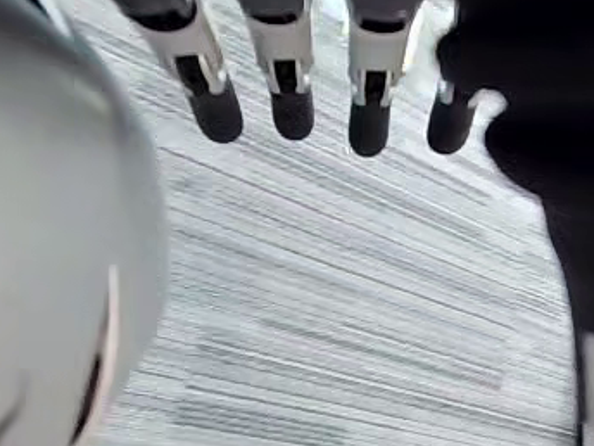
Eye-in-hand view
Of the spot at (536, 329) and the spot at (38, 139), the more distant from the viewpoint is the spot at (536, 329).
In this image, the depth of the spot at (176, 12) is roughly 12 centimeters.
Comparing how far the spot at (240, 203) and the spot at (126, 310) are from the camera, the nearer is the spot at (126, 310).
